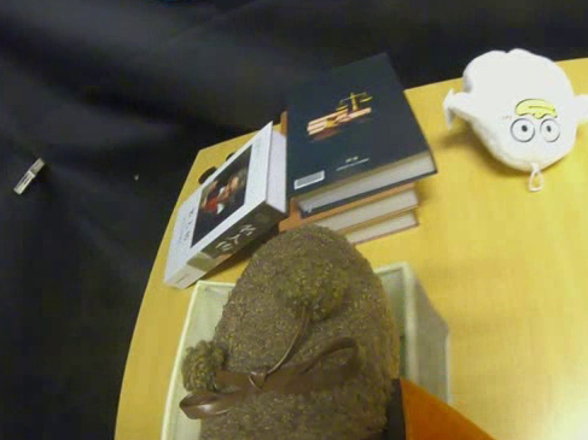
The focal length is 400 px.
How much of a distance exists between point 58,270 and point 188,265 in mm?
524

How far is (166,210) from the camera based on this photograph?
988mm

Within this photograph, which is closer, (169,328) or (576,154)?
(576,154)

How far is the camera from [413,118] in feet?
1.35

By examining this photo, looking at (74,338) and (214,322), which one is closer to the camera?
(214,322)

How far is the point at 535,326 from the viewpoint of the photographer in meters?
0.32

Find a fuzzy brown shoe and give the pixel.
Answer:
(298,356)

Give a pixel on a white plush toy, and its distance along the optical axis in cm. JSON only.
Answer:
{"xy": [522, 109], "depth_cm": 37.6}

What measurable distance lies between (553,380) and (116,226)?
97.9 cm

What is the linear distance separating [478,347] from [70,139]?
930 millimetres

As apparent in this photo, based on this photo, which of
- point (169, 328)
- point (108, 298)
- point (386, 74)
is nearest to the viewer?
point (386, 74)

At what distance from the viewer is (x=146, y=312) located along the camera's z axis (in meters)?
0.63

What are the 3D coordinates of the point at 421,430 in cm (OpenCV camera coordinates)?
(3.3, 7.1, 9.5)

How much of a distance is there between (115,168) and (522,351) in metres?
0.92

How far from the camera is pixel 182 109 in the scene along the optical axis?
780mm

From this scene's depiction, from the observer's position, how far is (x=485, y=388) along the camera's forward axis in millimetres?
310

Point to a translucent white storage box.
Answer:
(421, 326)

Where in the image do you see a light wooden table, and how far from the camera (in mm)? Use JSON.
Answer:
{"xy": [564, 283], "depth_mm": 326}

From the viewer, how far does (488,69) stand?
0.42 metres

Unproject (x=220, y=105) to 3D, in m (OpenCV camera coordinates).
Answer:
(-0.158, -0.264, 0.772)

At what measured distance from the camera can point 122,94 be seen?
0.75 meters
